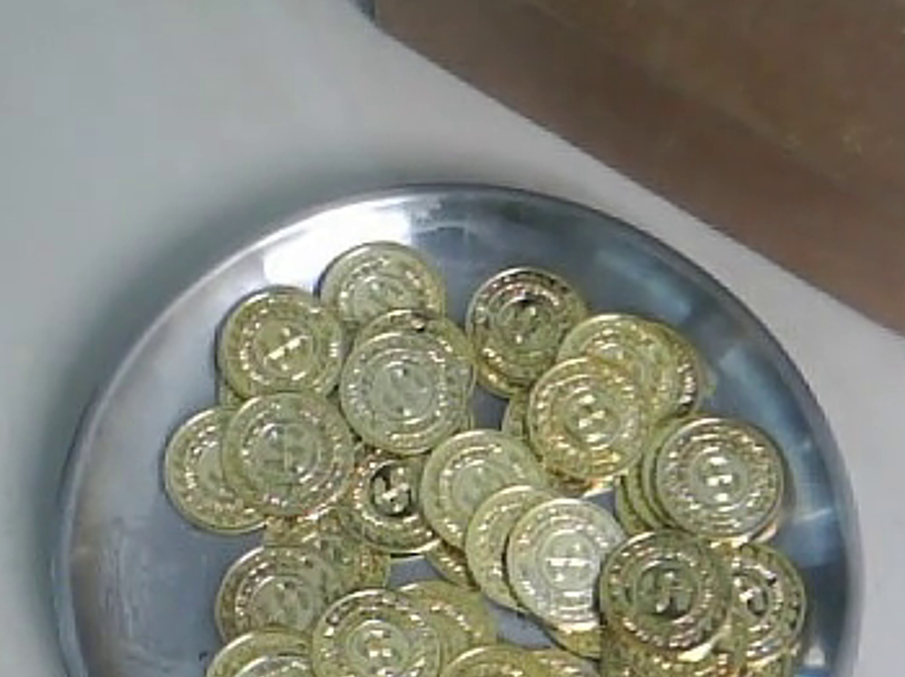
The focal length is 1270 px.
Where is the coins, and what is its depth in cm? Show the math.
Position in the image: (438, 507)
Edges: (423, 512), (527, 450)
Apparent size = sqrt((527 - 423)**2 + (512 - 450)**2) = 121 px
True size ~ 3.3 cm
Depth = focal length * true size / apparent size = 1270 * 3.3 / 121 = 34.6 cm
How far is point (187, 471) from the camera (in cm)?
33.1
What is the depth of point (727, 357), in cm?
35.1
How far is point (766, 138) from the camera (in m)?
0.326
